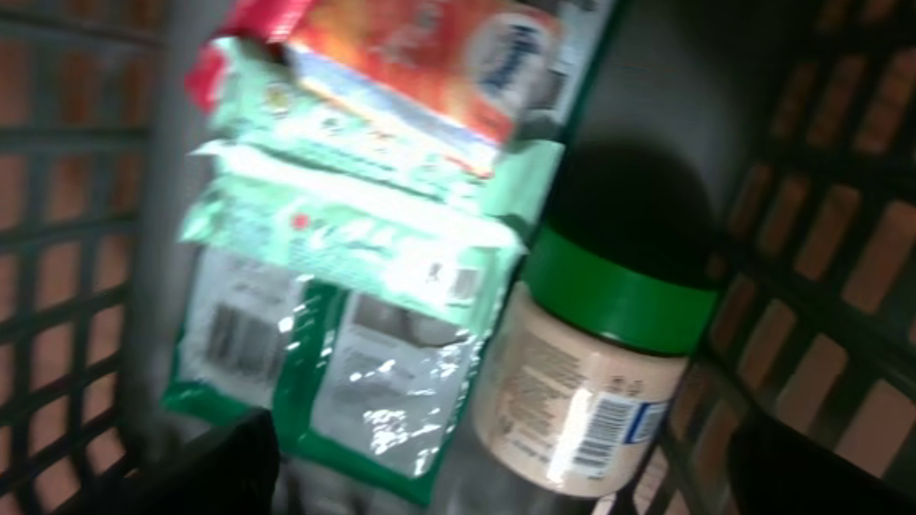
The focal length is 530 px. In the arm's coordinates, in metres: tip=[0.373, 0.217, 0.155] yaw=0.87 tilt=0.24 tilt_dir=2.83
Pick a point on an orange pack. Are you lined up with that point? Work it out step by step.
Orange pack: at (418, 47)
Spot straight below the gripper: (521, 290)
Error right in the picture ≈ -0.032 m
Error up in the picture ≈ 0.078 m
Picture right, in the arm's axes = (cos(yaw), sin(yaw)) = (cos(0.87), sin(0.87)) = (0.645, 0.764)
Picture up, in the arm's axes = (-sin(yaw), cos(yaw)) = (-0.764, 0.645)
Move = error right × picture right + error up × picture up = -0.032 × (0.645, 0.764) + 0.078 × (-0.764, 0.645) = (-0.080, 0.026) m
Target = tip + move = (0.373, 0.217) + (-0.080, 0.026) = (0.293, 0.243) m
Distance to move = √((-0.080)² + 0.026²) = 0.084 m
Lined up (within 0.02 m)? 0.084 ≥ 0.02, so no
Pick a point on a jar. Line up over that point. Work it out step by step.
Jar: at (594, 342)
Spot straight below the gripper: (521, 290)
Error right in the picture ≈ 0.025 m
Error up in the picture ≈ -0.011 m
Picture right, in the arm's axes = (cos(yaw), sin(yaw)) = (cos(0.87), sin(0.87)) = (0.645, 0.764)
Picture up, in the arm's axes = (-sin(yaw), cos(yaw)) = (-0.764, 0.645)
Move = error right × picture right + error up × picture up = 0.025 × (0.645, 0.764) + (-0.011) × (-0.764, 0.645) = (0.025, 0.012) m
Target = tip + move = (0.373, 0.217) + (0.025, 0.012) = (0.398, 0.229) m
Distance to move = √(0.025² + 0.012²) = 0.028 m
Lined up already (within 0.02 m)? 0.028 ≥ 0.02, so no
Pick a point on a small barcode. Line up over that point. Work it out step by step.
Small barcode: at (248, 342)
Spot straight below the gripper: (521, 290)
Error right in the picture ≈ -0.129 m
Error up in the picture ≈ -0.044 m
Picture right, in the arm's axes = (cos(yaw), sin(yaw)) = (cos(0.87), sin(0.87)) = (0.645, 0.764)
Picture up, in the arm's axes = (-sin(yaw), cos(yaw)) = (-0.764, 0.645)
Move = error right × picture right + error up × picture up = -0.129 × (0.645, 0.764) + (-0.044) × (-0.764, 0.645) = (-0.050, -0.127) m
Target = tip + move = (0.373, 0.217) + (-0.050, -0.127) = (0.323, 0.090) m
Distance to move = √((-0.050)² + (-0.127)²) = 0.136 m
Lined up already (within 0.02 m)? 0.136 ≥ 0.02, so no
